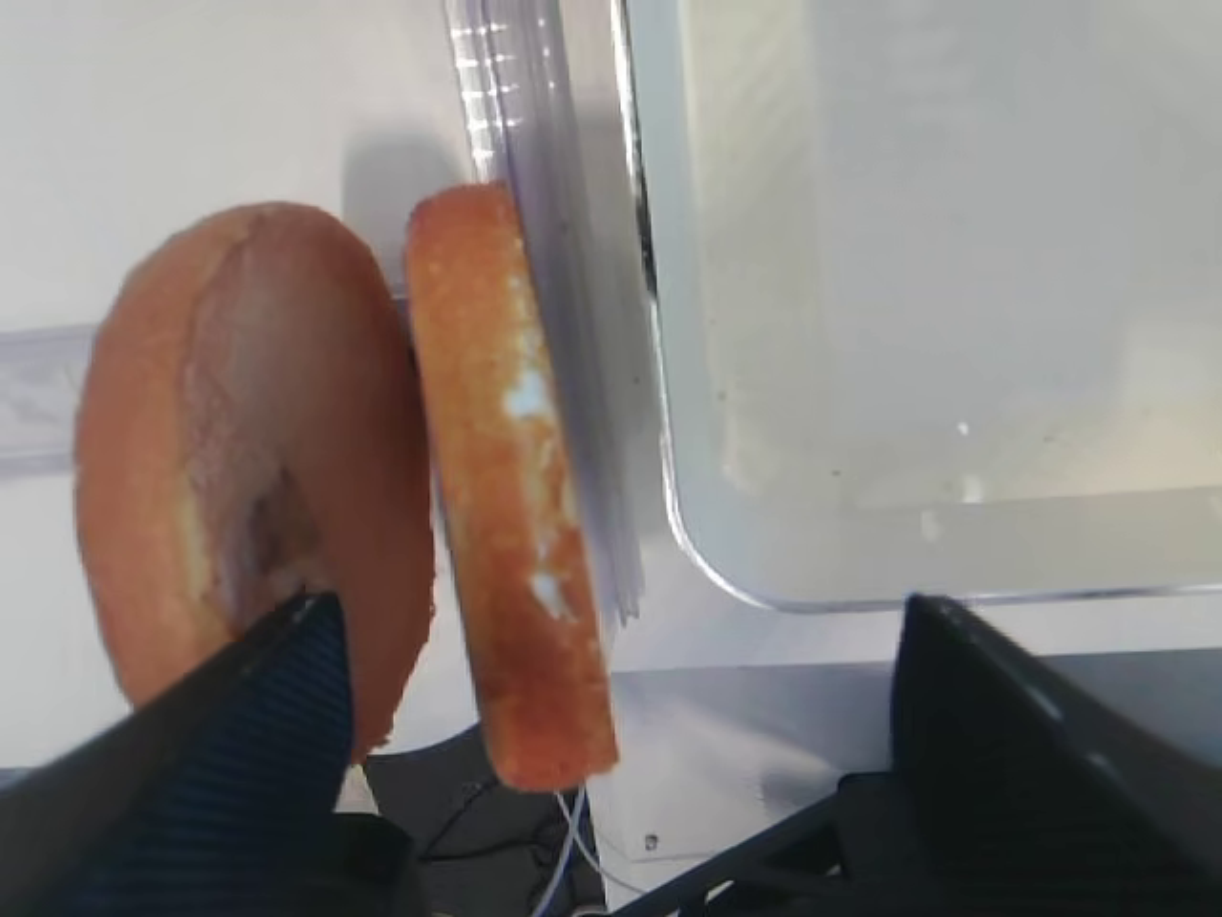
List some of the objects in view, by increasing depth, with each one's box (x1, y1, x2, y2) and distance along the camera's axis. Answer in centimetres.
orange rectangular block: [407, 183, 617, 791]; 11.3 cm
clear plastic strip: [447, 0, 642, 621]; 18.1 cm
metal tray: [624, 0, 1222, 609]; 19.1 cm
clear plastic strip: [0, 327, 95, 481]; 21.5 cm

